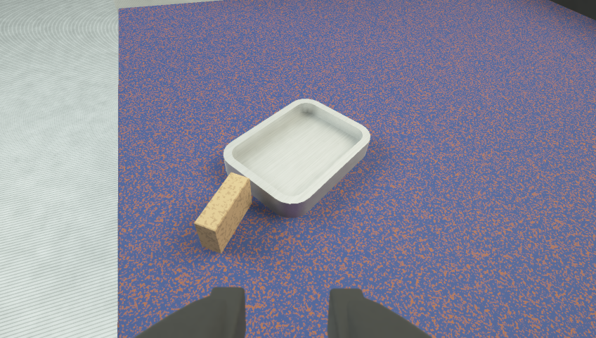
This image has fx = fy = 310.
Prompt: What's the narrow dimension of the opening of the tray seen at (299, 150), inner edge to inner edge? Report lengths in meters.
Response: around 0.09 m

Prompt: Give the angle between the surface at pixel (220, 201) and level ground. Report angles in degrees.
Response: around 0 deg

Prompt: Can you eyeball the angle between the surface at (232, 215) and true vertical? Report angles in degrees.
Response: around 0 deg

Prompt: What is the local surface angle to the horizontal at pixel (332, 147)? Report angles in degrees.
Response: around 0 deg

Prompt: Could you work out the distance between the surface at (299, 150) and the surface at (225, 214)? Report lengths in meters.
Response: around 0.12 m

